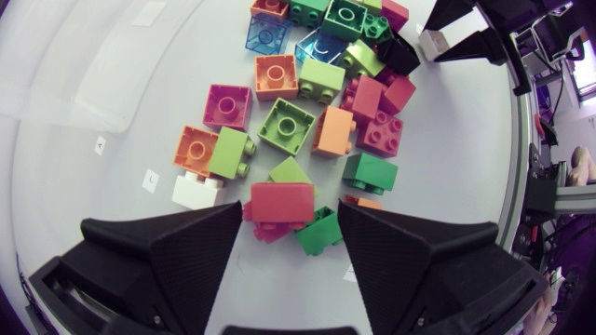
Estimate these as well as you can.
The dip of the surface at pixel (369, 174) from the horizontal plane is 1°.
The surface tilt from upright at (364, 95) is 87°.
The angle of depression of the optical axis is 84°.
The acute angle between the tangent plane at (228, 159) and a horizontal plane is 2°.
